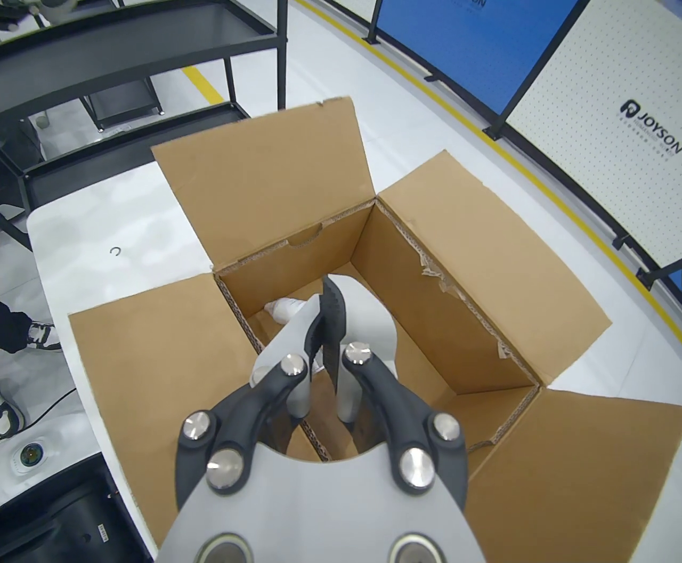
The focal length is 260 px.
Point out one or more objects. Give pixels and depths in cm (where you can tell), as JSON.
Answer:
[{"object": "open box", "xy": [441, 331], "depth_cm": 35.9}, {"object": "white bottle", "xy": [285, 311]}]

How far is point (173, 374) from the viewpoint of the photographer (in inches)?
8.09

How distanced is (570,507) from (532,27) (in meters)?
2.567

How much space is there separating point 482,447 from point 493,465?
0.025 meters

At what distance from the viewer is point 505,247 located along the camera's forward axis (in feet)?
1.039

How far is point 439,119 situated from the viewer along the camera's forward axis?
1.939 meters

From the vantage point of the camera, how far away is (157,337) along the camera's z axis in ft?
0.709

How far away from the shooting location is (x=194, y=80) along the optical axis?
1632mm

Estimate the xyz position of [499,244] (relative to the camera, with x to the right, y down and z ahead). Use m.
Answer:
(0.205, -0.048, 0.318)

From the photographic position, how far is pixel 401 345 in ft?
1.394

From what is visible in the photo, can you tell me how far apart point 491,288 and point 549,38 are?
233.3cm

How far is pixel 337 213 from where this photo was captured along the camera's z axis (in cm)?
31.9

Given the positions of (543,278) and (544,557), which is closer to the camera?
(544,557)

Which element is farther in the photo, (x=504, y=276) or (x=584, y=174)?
(x=584, y=174)

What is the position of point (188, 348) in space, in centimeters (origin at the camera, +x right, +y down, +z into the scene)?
(-12.8, 5.7, 22.0)

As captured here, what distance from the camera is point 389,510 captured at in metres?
0.053

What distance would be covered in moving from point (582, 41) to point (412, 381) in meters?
2.360

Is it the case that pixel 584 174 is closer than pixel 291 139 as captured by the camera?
No
